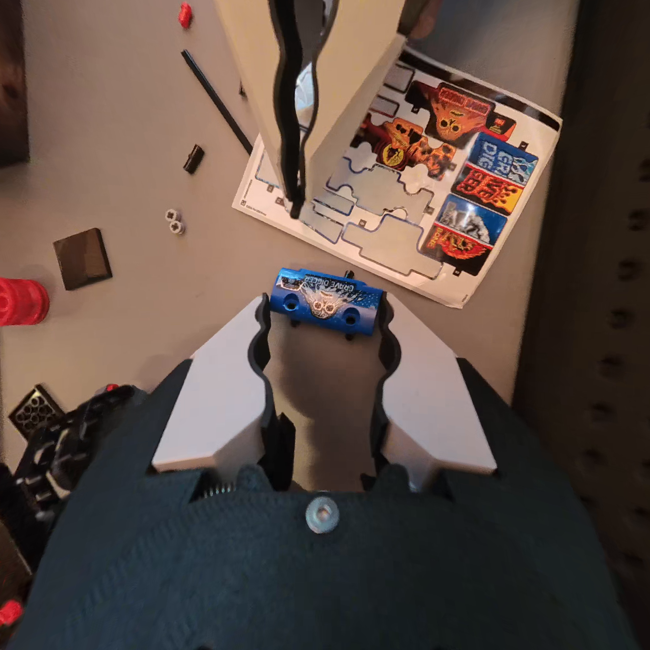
Is the spot at (559, 380) more remote from the camera than the spot at (334, 13)? (yes/no)
yes

Please tell me the depth of the spot at (464, 195) as seen from the camera.
141 millimetres

Farther one, the spot at (273, 138) or the spot at (299, 354)?
the spot at (299, 354)

What distance is the spot at (69, 392) from the camera at?
180 millimetres

what is distance between the spot at (299, 354) and the spot at (69, 392)
157 millimetres

